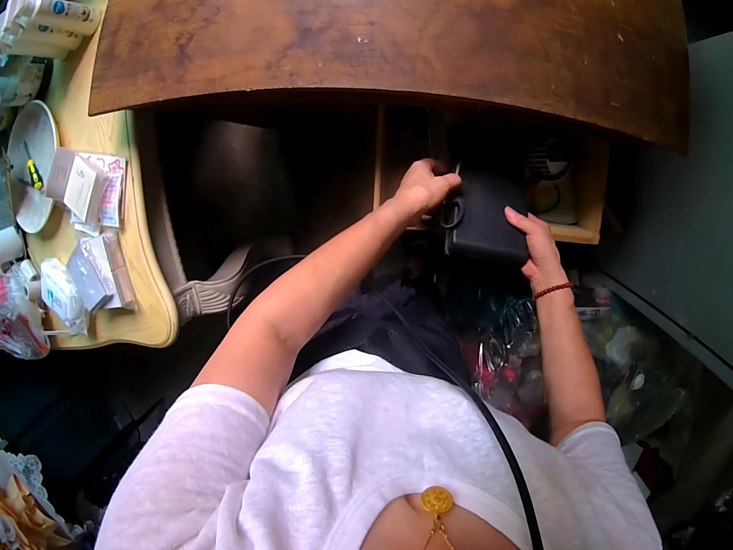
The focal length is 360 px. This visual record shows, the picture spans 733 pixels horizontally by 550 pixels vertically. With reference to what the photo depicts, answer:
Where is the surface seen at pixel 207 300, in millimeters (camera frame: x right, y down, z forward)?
(-356, 58, 736)

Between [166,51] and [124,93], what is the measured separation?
93 millimetres

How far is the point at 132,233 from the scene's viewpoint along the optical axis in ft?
1.83

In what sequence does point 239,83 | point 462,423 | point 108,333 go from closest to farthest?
point 462,423 → point 239,83 → point 108,333

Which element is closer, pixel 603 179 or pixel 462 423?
pixel 462 423

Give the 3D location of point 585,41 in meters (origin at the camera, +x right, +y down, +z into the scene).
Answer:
(0.253, -0.276, 0.292)

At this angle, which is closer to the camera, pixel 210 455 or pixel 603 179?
pixel 210 455

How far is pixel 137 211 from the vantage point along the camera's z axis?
0.55 m

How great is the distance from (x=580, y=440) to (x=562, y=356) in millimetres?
121

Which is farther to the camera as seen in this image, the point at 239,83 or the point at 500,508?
the point at 239,83

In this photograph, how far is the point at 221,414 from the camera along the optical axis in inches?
8.29

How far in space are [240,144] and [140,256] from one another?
792 millimetres

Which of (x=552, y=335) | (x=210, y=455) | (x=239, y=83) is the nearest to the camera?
(x=210, y=455)

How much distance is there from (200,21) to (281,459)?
49.4cm

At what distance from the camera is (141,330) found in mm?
617

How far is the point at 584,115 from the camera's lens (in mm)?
319

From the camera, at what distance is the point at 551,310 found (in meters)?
0.41

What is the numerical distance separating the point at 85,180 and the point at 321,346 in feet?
1.80

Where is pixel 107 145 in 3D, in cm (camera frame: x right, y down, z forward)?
(-49.7, -23.9, 50.9)

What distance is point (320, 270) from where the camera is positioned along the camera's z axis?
1.149 feet

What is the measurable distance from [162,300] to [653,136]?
821 millimetres

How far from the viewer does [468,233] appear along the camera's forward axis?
1.489 ft

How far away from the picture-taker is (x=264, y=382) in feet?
0.88
